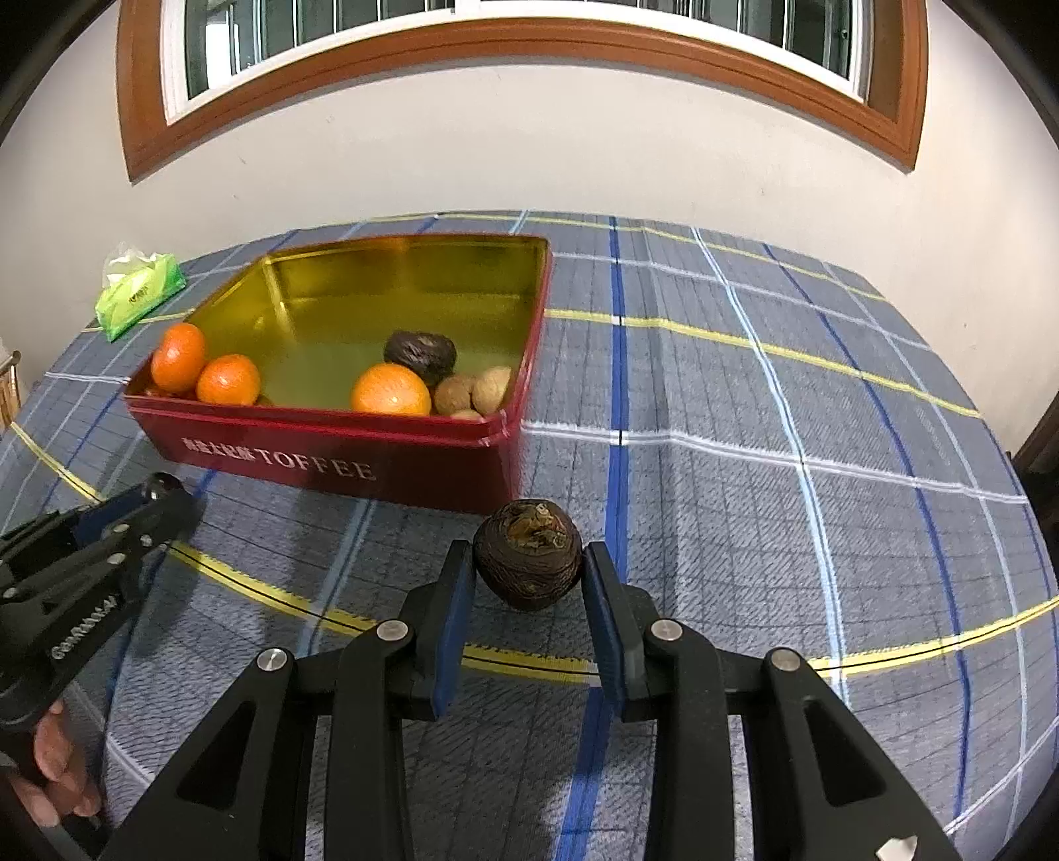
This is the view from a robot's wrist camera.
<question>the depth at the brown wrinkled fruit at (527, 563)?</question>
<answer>I'd estimate 11.0 cm.</answer>
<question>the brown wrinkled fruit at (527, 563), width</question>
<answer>About 3.1 cm.</answer>
